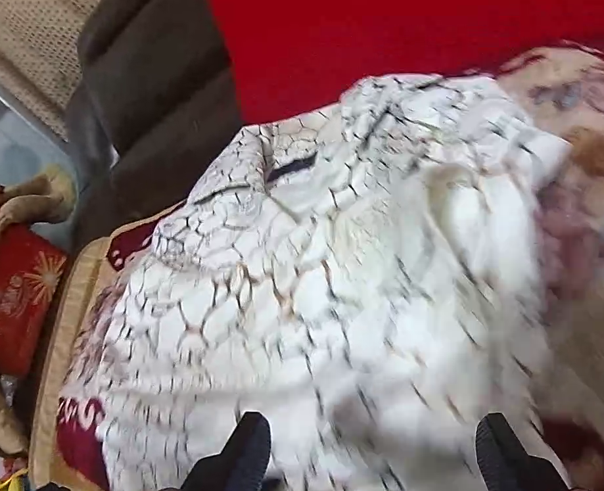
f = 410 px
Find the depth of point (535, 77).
The depth of point (535, 77) is 10.0 in.

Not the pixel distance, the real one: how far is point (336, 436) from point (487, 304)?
The straight-line distance between point (336, 436) and point (487, 304) is 3.6 in.

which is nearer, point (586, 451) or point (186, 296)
Of point (586, 451) and point (186, 296), the one in front from the camera's view is point (586, 451).

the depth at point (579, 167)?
From where the picture was taken, point (579, 167) is about 6.7 in away.

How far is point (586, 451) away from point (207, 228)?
The distance separating point (586, 451) and point (207, 228) is roughly 13.6 in.

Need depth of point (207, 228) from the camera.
As far as I can tell, point (207, 228) is 14.9 in from the camera.

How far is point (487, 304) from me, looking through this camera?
Point (487, 304) lies at roughly 6.1 in from the camera.

